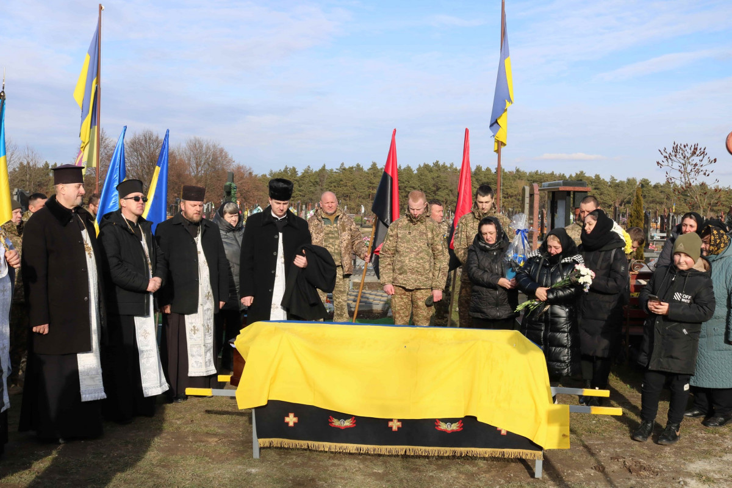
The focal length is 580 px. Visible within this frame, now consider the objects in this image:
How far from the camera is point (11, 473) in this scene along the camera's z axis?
4.04 m

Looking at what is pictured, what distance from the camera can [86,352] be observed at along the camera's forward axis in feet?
15.6

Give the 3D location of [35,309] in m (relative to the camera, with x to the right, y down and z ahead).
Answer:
(-2.56, 0.51, 4.51)

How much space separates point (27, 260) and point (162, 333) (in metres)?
1.70

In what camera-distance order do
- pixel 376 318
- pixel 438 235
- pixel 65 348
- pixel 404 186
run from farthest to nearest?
pixel 404 186, pixel 376 318, pixel 438 235, pixel 65 348

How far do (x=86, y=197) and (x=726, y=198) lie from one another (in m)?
35.6

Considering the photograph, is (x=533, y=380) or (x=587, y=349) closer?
(x=533, y=380)

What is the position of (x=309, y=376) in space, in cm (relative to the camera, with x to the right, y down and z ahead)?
(-40, 93, 410)

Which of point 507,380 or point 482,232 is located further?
point 482,232

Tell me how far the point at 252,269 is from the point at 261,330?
63.4 inches

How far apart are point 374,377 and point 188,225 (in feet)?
9.37

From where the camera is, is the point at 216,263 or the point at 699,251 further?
the point at 216,263

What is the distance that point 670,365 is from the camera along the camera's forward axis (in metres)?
4.73

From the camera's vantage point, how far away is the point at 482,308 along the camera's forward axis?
240 inches

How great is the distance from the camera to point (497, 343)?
399cm

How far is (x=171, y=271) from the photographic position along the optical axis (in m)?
5.84

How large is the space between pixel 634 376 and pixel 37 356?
6387 millimetres

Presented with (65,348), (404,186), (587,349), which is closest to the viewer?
(65,348)

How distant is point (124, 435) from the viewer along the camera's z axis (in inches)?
191

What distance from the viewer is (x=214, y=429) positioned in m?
5.02

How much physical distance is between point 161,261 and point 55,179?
1.35m

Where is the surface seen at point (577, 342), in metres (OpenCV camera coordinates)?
(2.05, 0.95, 5.64)

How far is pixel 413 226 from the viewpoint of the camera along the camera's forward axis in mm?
6777
